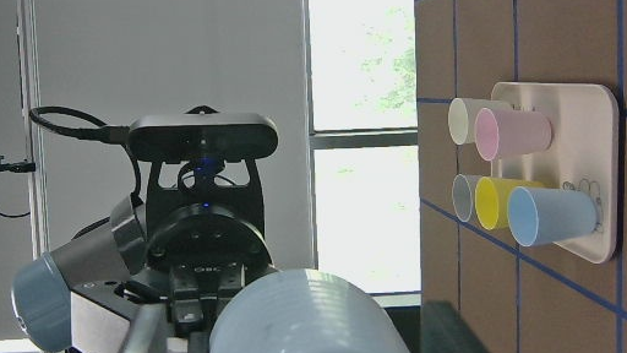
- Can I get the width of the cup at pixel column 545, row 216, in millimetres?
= 65
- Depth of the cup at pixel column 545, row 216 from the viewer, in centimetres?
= 68
